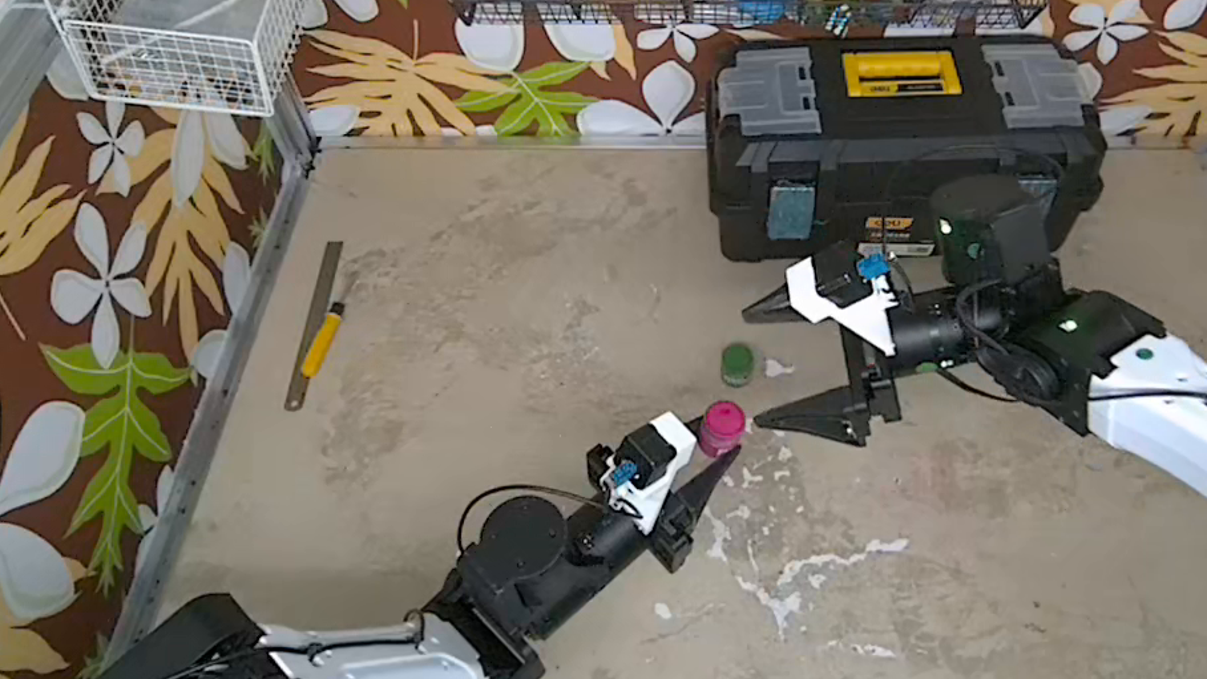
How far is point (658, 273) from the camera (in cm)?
111.1
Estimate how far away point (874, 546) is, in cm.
90.5
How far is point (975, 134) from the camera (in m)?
1.00
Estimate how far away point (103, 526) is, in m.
0.88
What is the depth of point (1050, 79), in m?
1.06
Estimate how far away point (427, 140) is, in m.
1.28
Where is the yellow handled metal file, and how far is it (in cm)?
(329, 318), 105.6 cm
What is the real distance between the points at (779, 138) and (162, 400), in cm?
67.3
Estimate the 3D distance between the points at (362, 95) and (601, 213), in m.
0.34
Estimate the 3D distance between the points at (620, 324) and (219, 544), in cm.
43.5
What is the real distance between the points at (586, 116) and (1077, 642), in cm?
80.8
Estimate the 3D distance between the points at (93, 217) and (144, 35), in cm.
19.3
